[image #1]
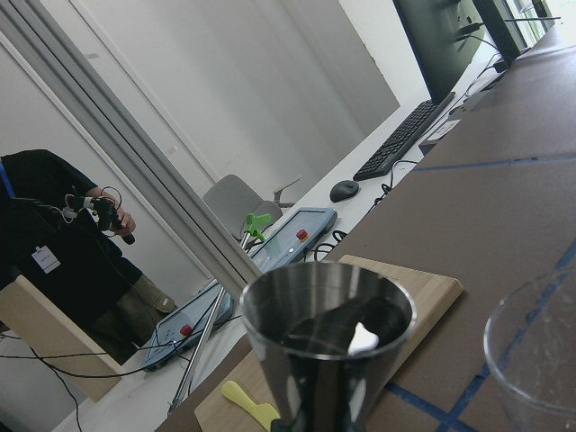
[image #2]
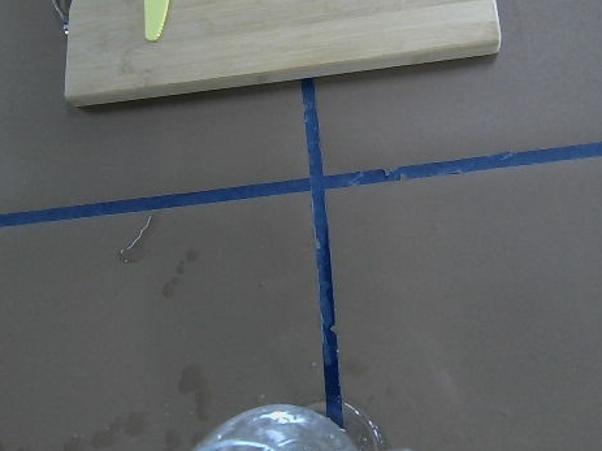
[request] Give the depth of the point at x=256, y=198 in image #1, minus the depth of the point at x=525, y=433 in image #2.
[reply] 74.7 in.
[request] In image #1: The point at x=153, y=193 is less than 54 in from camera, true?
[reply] Yes.
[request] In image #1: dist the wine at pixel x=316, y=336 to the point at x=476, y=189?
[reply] 20.7 in.
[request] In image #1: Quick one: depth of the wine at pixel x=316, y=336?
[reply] 7.5 in.
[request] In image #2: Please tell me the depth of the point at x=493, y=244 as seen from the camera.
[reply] 15.7 in.
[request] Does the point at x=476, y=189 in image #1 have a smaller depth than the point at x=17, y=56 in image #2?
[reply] No.
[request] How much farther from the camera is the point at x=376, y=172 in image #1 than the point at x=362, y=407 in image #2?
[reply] 31.8 in.
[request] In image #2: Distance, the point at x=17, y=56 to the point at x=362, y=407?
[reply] 15.4 in.
